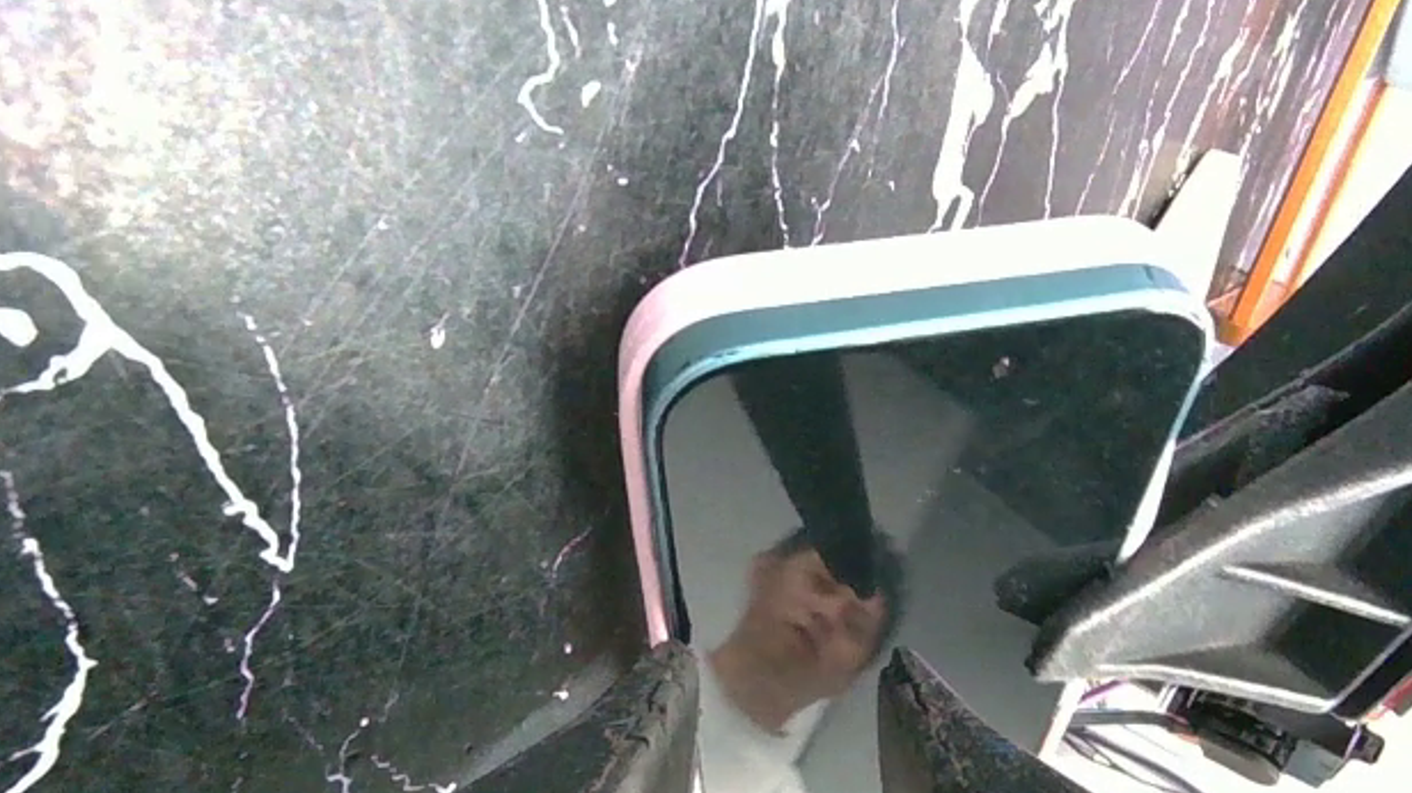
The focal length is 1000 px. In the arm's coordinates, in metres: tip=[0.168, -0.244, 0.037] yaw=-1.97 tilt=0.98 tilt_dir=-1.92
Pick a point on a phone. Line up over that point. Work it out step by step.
Phone: at (924, 415)
Where the gripper would land: (776, 653)
Offset right in the image ~ 0.017 m
Offset up in the image ~ 0.041 m
Image right, in the arm's axes = (cos(yaw), sin(yaw)) = (cos(-1.97), sin(-1.97)) = (-0.389, -0.921)
Image up, in the arm's axes = (-sin(yaw), cos(yaw)) = (0.921, -0.389)
Move = offset right * image right + offset up * image up = 0.017 * (-0.389, -0.921) + 0.041 * (0.921, -0.389) = (0.031, -0.032) m
Target = tip + move = (0.168, -0.244) + (0.031, -0.032) = (0.199, -0.276) m
Distance to move = sqrt(0.031**2 + (-0.032)**2) = 0.045 m
Already lined up (within 0.02 m)? 0.045 >= 0.02, so no
